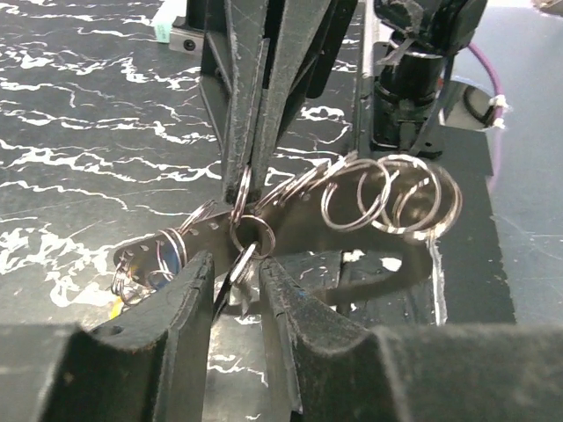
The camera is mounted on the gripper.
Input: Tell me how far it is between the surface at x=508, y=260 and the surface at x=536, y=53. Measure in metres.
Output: 0.347 metres
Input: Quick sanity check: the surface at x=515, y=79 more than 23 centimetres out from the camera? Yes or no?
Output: yes
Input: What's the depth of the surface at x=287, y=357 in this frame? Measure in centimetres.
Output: 7.1 centimetres
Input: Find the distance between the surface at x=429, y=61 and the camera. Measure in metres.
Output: 0.387 metres
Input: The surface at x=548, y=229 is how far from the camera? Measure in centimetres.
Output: 34.5 centimetres
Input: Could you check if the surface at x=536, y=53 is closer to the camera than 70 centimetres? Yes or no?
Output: yes
